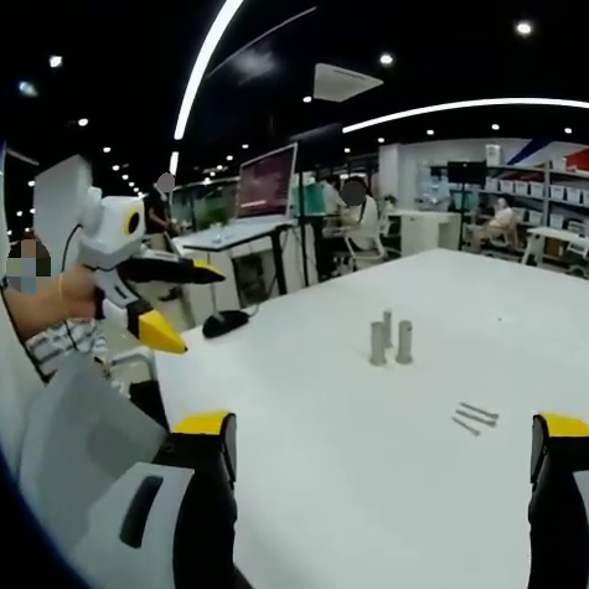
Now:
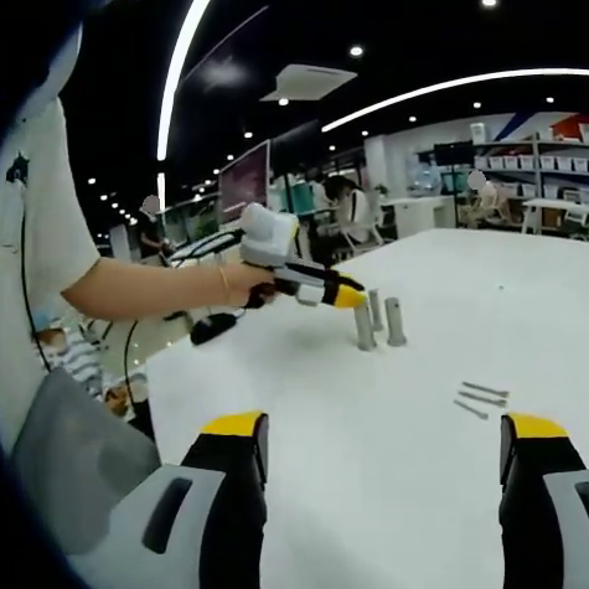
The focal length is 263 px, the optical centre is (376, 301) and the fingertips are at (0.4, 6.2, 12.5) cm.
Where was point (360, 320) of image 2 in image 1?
[374, 337]
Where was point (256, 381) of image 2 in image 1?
[265, 380]
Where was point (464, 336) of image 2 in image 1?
[464, 361]
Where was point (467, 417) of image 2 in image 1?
[462, 434]
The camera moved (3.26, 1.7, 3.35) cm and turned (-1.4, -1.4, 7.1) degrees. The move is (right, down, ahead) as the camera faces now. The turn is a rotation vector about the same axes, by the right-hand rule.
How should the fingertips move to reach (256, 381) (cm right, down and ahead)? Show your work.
Match in image 1: (265, 380)
Lens distortion: too large to triangulate
Depth ≈ 30.9 cm
Right of the camera ≈ -15.8 cm
Down from the camera ≈ 10.4 cm
Offset = (right, down, depth) - fingertips = (-15.8, 10.4, 30.9) - (0.4, 6.2, 12.5) = (-16.2, 4.2, 18.4) cm
Would closing now pinch that exact spot? no
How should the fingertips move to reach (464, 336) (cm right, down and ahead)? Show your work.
Match in image 1: (464, 361)
Lens distortion: too large to triangulate
Depth ≈ 34.6 cm
Right of the camera ≈ 12.1 cm
Down from the camera ≈ 4.8 cm
Offset = (right, down, depth) - fingertips = (12.1, 4.8, 34.6) - (0.4, 6.2, 12.5) = (11.7, -1.4, 22.1) cm
Would closing now pinch that exact spot? no
